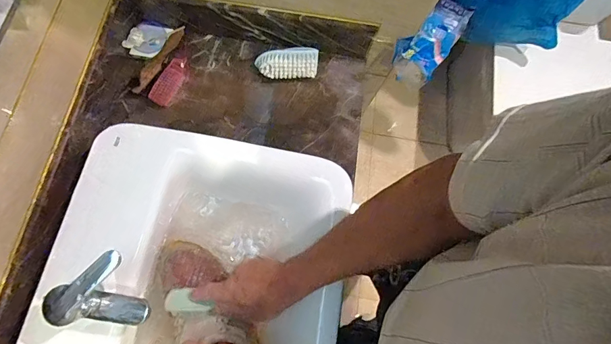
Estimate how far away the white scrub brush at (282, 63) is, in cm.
76.8
